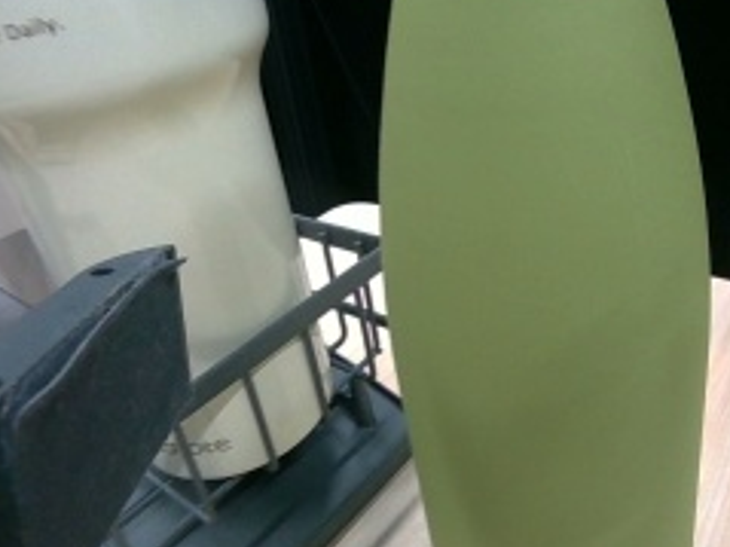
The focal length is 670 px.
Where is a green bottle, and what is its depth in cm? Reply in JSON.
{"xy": [542, 255], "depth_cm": 11.1}
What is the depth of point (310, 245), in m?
0.503
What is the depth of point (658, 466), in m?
0.133
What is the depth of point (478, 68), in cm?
10.4
